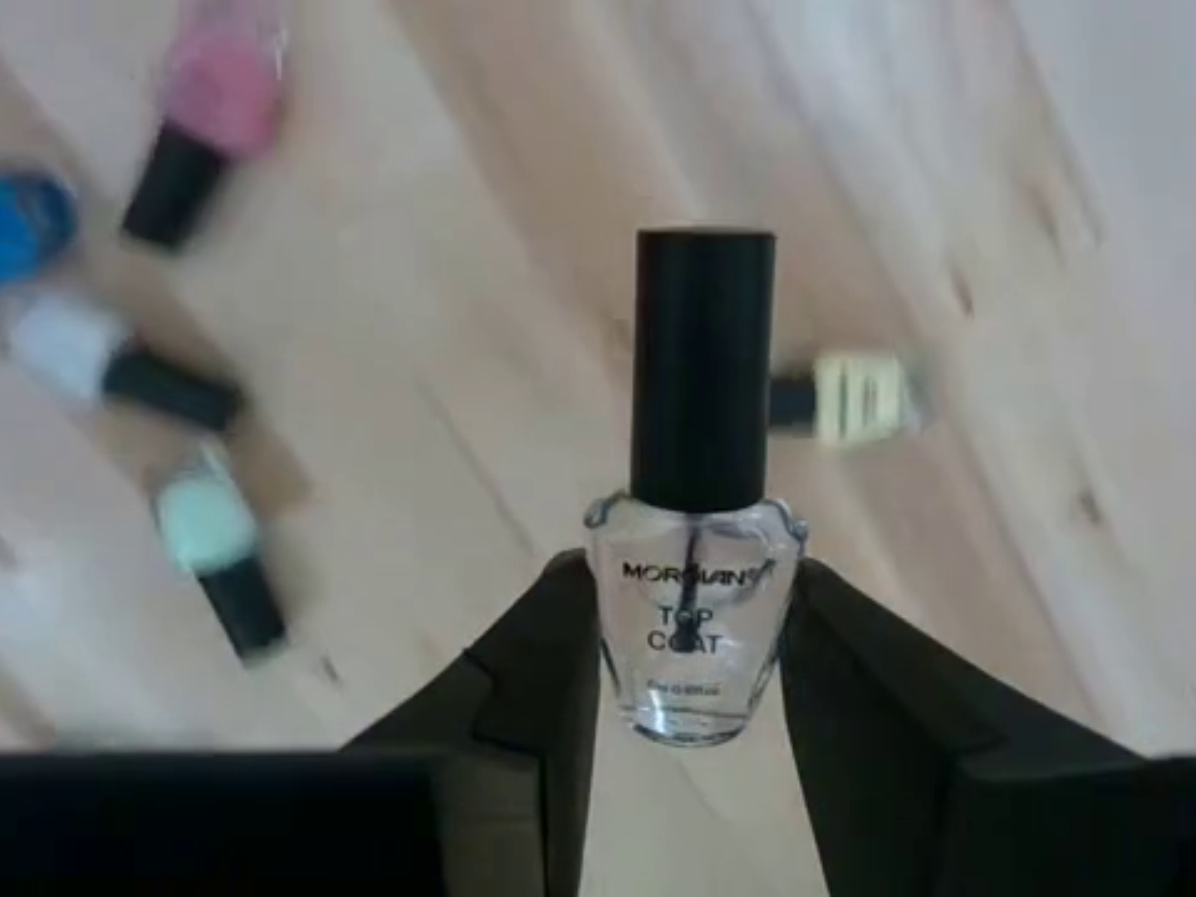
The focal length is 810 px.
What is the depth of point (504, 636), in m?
0.080
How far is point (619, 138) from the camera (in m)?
0.204
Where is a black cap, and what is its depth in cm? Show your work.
Position in the image: (703, 302)
Endpoints: (697, 512), (707, 231)
Span in pixels = √((707 − 697)² + (512 − 231)²) = 281 px
Real span ≈ 3.3 cm
Depth = focal length × real span / span in pixels = 810 × 3.3 / 281 = 9.5 cm
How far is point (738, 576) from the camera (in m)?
0.099
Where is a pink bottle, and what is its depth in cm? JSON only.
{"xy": [223, 78], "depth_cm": 18.6}
